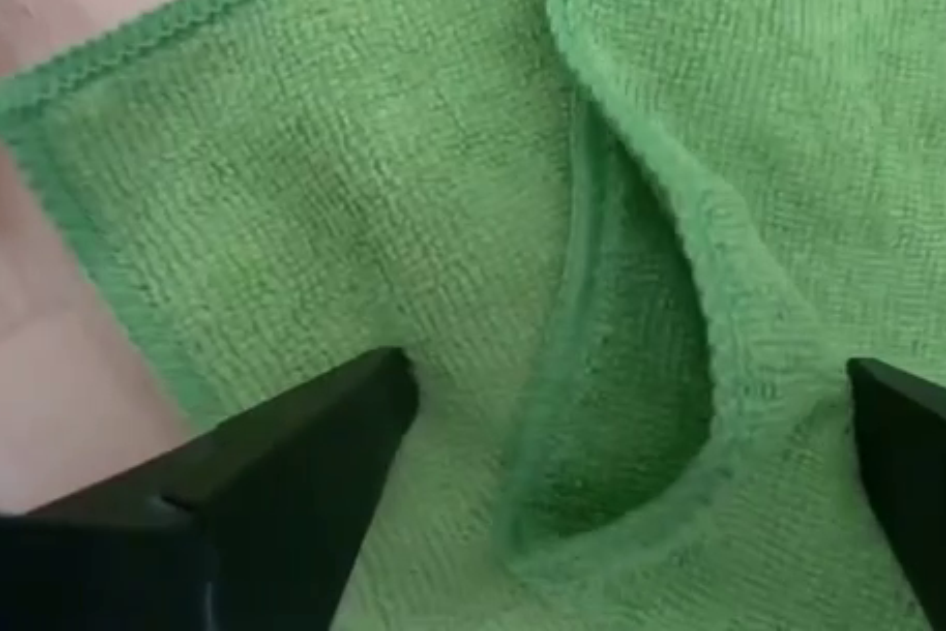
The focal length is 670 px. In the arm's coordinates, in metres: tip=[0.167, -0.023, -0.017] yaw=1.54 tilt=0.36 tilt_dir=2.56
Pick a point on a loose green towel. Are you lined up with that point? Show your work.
Loose green towel: at (622, 303)
Where the gripper would land: (629, 375)
Offset right in the image ≈ -0.002 m
Offset up in the image ≈ 0.013 m
Image right, in the arm's axes = (cos(yaw), sin(yaw)) = (cos(1.54), sin(1.54)) = (0.031, 1.000)
Image up, in the arm's axes = (-sin(yaw), cos(yaw)) = (-1.000, 0.031)
Move = offset right · image right + offset up · image up = -0.002 · (0.031, 1.000) + 0.013 · (-1.000, 0.031) = (-0.013, -0.002) m
New position = tip + move = (0.167, -0.023) + (-0.013, -0.002) = (0.154, -0.025) m
Distance to move = √((-0.013)² + (-0.002)²) = 0.013 m
Lined up (within 0.02 m)? 0.013 < 0.02, so yes
